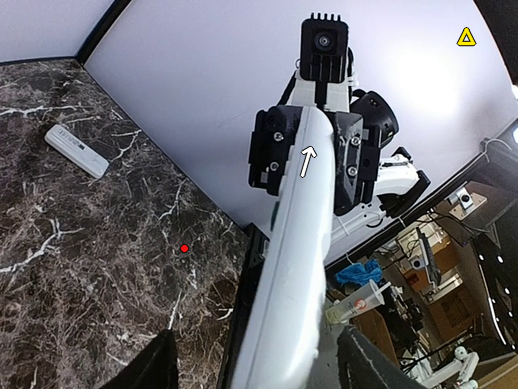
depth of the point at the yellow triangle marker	51.2 cm
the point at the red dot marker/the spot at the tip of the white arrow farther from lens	The point at the red dot marker
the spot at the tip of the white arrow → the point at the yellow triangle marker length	80.2 cm
